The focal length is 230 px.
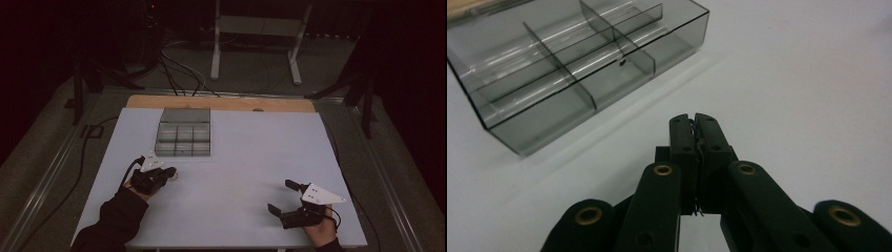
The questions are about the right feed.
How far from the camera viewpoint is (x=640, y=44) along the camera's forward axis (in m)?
0.234

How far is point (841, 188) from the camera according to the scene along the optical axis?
0.521 feet

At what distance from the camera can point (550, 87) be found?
7.76 inches

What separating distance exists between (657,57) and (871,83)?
7.99 inches

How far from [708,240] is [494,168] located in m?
0.156

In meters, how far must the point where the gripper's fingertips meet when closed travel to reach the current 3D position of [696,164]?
0.035

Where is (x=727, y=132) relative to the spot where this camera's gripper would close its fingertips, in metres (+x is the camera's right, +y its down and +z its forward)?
(0.037, -0.003, 0.069)

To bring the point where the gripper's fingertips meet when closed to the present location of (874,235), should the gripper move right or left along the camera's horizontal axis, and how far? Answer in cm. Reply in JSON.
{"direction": "right", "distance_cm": 3.7}

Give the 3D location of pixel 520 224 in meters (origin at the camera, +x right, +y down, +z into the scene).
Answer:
(-0.094, 0.062, 0.143)

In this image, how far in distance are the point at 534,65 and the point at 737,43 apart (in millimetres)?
194

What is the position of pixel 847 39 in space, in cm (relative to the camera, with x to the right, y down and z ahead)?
(19.5, -9.5, 24.7)

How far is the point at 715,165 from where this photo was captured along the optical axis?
0.078 m

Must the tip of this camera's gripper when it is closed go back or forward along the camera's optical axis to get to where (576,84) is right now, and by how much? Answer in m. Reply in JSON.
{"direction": "forward", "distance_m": 0.033}

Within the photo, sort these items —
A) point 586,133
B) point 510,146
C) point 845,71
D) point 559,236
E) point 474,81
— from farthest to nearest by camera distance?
1. point 845,71
2. point 474,81
3. point 586,133
4. point 510,146
5. point 559,236

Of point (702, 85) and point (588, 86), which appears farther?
point (702, 85)

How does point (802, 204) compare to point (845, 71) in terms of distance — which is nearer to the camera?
point (802, 204)

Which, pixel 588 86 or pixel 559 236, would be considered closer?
pixel 559 236

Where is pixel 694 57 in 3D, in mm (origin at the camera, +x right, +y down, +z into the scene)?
(25, -69, 228)

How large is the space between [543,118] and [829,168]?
204 mm

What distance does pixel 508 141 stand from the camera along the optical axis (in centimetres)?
14.1

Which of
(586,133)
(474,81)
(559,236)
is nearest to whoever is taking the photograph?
(559,236)

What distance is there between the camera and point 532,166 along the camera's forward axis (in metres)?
0.163

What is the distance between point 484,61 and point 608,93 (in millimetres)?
130

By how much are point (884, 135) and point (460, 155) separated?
32.9 centimetres

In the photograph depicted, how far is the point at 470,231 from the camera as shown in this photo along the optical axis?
14.0 cm

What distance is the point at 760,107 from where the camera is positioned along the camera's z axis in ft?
0.641

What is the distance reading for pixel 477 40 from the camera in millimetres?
197
